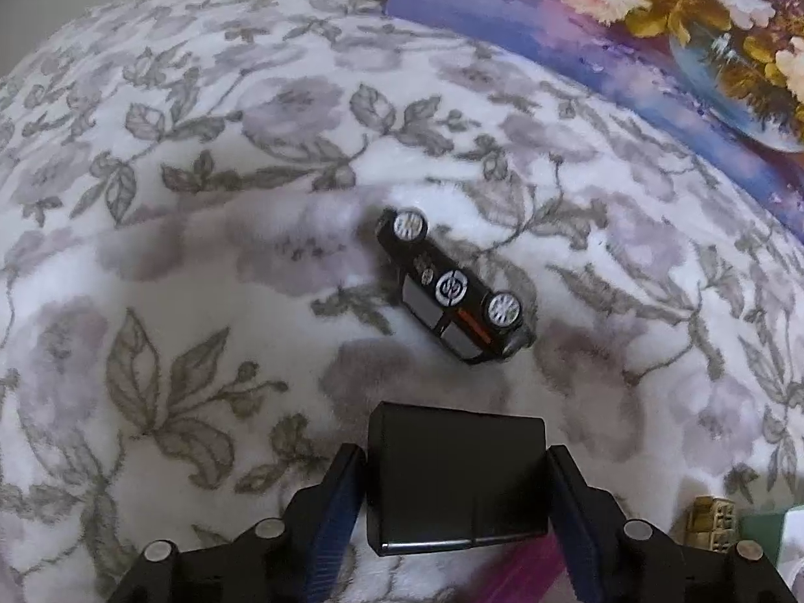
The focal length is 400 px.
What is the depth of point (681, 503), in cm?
15.4
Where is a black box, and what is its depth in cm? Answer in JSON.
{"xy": [454, 479], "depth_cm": 10.1}
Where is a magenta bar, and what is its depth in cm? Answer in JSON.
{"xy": [530, 570], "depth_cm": 12.1}
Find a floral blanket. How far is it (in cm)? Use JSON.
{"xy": [162, 321], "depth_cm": 12.8}
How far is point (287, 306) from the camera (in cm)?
14.4
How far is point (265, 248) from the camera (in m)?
0.149
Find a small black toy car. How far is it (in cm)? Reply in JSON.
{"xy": [479, 321], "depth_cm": 13.0}
